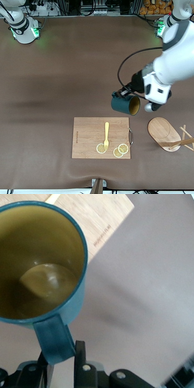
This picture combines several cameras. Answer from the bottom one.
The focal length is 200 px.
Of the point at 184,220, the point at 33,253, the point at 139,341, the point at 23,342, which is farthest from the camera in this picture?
the point at 139,341

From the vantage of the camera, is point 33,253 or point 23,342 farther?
point 23,342

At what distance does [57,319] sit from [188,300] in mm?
961

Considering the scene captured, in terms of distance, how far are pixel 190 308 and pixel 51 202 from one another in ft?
2.760

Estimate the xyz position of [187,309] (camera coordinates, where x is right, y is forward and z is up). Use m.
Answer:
(0.427, 1.010, -0.087)

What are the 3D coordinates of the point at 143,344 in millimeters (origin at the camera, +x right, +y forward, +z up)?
(217, 998, -257)

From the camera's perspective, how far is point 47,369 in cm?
12.8

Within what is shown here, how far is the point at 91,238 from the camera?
54.8cm

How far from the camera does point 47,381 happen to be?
0.130 metres

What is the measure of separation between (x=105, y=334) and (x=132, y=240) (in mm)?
383

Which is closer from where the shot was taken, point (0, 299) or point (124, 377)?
point (124, 377)

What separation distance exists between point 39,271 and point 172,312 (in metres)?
0.866

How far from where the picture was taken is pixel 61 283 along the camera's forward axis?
212mm

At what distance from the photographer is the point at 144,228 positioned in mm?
634

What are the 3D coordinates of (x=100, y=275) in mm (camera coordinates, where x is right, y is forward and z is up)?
(11, 651, 50)

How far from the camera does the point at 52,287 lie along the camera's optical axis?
0.690 ft

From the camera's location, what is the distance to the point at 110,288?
701 millimetres

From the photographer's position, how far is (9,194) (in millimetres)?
399

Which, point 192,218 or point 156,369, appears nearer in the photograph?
point 192,218

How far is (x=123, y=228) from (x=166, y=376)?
1081 mm

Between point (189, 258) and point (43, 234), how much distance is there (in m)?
0.768

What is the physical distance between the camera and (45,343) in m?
0.119

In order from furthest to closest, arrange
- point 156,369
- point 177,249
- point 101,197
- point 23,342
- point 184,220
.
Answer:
point 156,369, point 177,249, point 184,220, point 23,342, point 101,197
